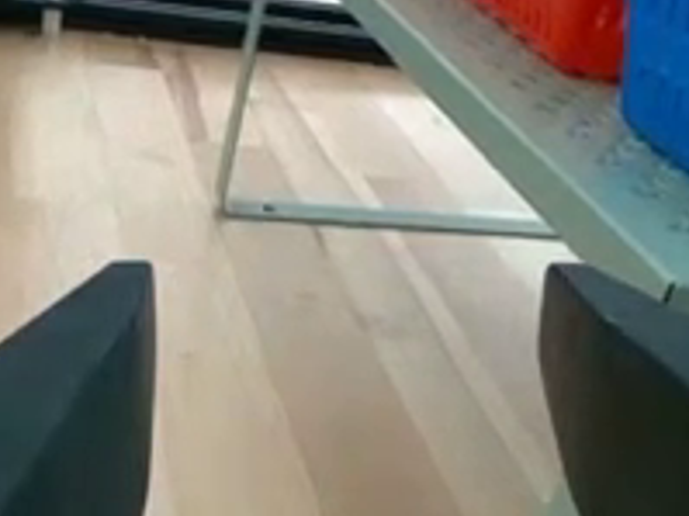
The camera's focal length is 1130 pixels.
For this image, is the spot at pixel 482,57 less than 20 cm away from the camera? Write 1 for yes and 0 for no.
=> 0
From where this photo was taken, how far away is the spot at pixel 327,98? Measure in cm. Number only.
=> 71.1
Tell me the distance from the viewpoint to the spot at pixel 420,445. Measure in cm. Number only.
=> 42.6
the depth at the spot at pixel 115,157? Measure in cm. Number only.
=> 57.1
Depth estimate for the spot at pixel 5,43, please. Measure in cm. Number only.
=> 67.8
